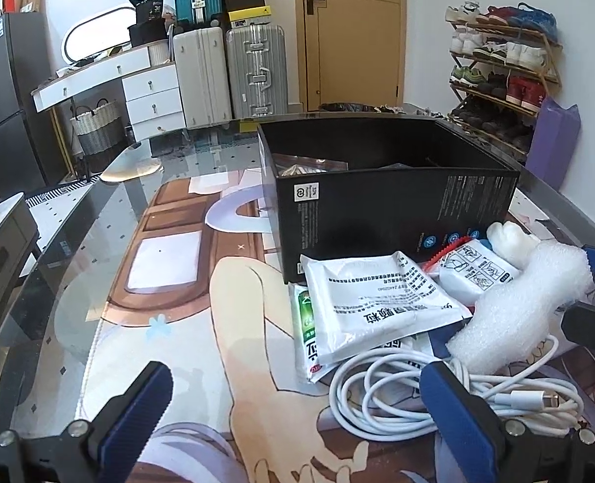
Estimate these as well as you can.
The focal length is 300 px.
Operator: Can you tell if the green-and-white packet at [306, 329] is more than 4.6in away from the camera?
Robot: yes
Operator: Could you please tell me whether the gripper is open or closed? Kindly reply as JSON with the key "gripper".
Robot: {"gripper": "open"}
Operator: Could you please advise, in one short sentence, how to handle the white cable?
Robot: Please lift the whole coil gently so that it doesn't tangle or snag on the items around it.
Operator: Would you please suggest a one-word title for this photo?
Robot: Clutter
